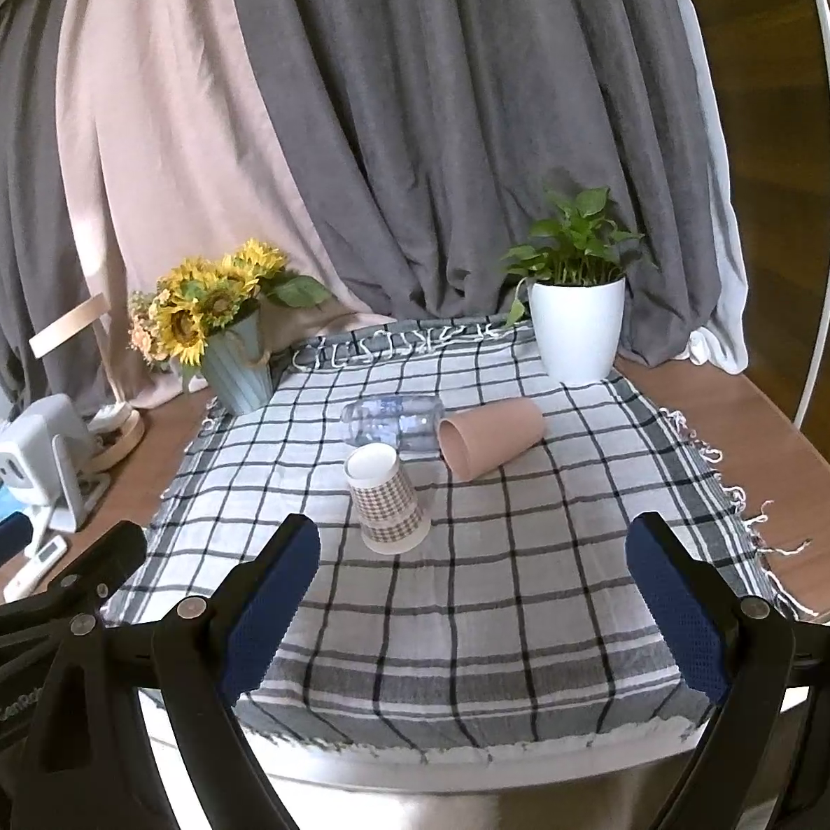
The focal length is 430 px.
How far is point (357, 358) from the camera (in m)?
0.78
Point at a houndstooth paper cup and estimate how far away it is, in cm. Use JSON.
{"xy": [394, 521], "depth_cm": 38.7}
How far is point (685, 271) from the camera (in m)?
0.56
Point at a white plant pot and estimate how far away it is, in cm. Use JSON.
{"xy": [577, 322], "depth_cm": 55.6}
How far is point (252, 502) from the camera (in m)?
0.48
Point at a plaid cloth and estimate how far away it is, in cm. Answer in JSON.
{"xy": [510, 629], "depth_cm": 31.8}
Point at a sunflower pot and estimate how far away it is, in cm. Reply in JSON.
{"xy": [234, 360], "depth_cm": 61.2}
